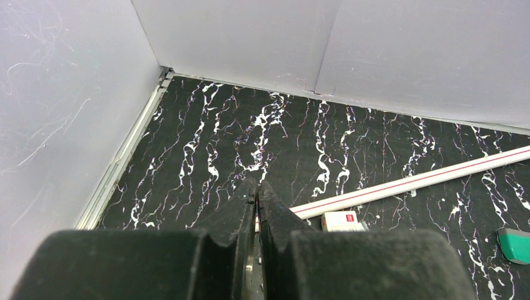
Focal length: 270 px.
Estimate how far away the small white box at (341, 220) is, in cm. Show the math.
Actual span ≈ 6.0 cm
Opposite edges: (321, 221), (357, 220)
Apparent span = √((357 - 321)² + (221 - 220)²) = 36 px
Depth = focal length × actual span / apparent span = 270 × 6.0 / 36 = 45.0 cm
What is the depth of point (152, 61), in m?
0.663
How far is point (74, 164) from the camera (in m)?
0.489
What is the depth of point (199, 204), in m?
0.505
